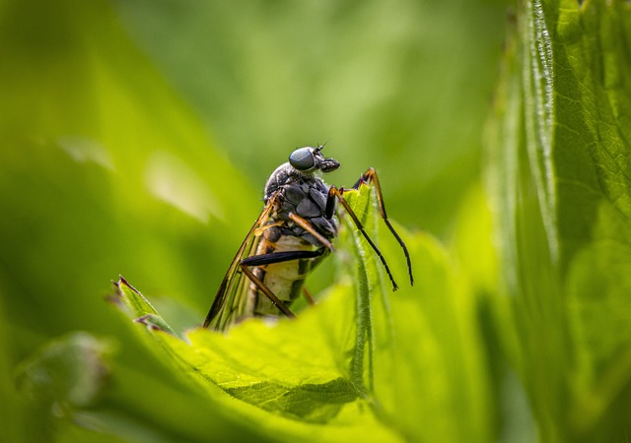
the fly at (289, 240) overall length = 1.4 cm
